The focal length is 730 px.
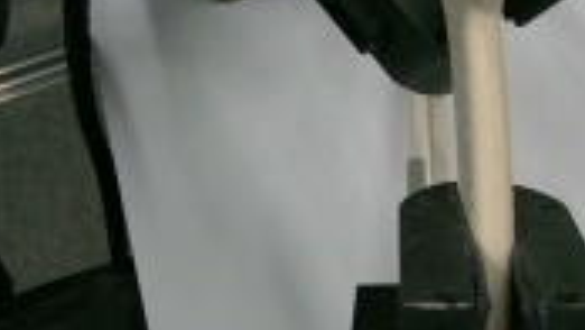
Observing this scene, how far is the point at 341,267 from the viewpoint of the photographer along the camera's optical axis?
0.247 metres

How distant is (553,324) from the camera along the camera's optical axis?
74 mm

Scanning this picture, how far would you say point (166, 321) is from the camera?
24.8 centimetres

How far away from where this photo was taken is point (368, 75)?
0.995 ft

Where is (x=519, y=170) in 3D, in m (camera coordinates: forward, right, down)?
(0.257, 0.083, 0.002)

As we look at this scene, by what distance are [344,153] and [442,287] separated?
20.0cm

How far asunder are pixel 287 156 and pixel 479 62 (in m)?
0.193

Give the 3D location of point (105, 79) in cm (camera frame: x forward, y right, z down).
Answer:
(33.4, -7.8, -3.6)

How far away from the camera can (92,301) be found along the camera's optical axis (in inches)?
16.24

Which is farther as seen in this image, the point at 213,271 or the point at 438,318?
the point at 213,271

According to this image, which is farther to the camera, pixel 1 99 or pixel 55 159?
pixel 1 99

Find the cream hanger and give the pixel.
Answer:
[479,116]

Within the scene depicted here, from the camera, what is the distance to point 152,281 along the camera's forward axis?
0.852ft

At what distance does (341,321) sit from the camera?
0.769ft

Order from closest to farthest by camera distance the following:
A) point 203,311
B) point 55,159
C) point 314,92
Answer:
point 203,311, point 314,92, point 55,159

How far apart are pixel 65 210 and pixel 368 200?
1.106 metres

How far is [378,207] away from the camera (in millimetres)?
260
